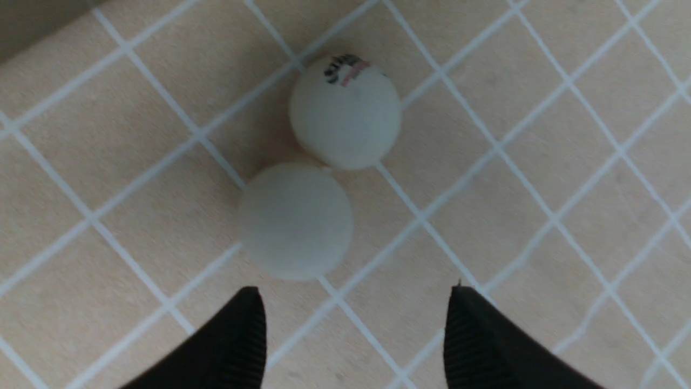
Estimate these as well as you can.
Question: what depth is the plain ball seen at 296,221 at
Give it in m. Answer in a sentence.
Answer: The plain ball seen at 296,221 has a depth from the camera of 0.152 metres.

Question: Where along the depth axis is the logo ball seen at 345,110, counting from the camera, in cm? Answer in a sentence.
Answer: The z-distance from the camera to the logo ball seen at 345,110 is 15.9 centimetres.

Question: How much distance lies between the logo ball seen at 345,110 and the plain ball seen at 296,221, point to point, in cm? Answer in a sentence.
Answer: As the crow flies, the logo ball seen at 345,110 to the plain ball seen at 296,221 is 4.0 centimetres.

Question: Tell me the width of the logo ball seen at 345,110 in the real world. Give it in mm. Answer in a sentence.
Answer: The logo ball seen at 345,110 is roughly 40 millimetres across.

